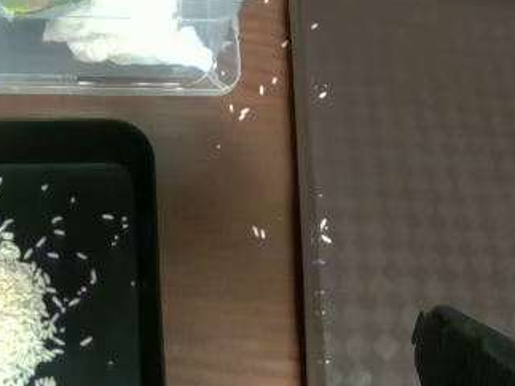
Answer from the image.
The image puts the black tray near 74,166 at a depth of 13 inches.
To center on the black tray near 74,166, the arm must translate left.
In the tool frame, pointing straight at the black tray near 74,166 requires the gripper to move down.
